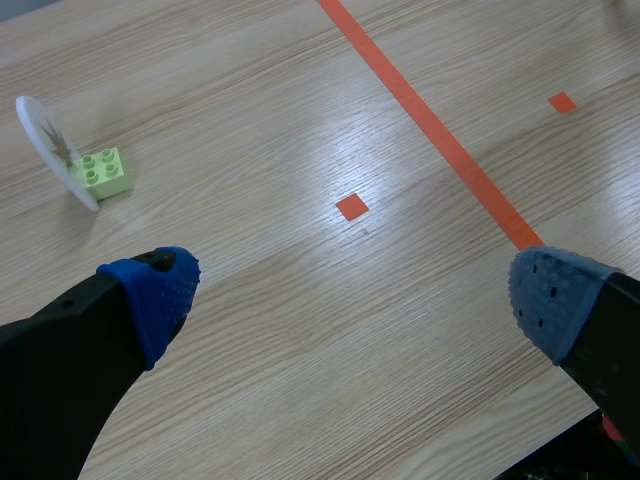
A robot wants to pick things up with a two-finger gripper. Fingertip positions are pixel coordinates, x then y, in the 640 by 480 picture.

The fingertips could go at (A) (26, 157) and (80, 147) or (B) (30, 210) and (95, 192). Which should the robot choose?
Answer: A

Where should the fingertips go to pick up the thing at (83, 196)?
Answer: [[21, 152], [84, 132]]

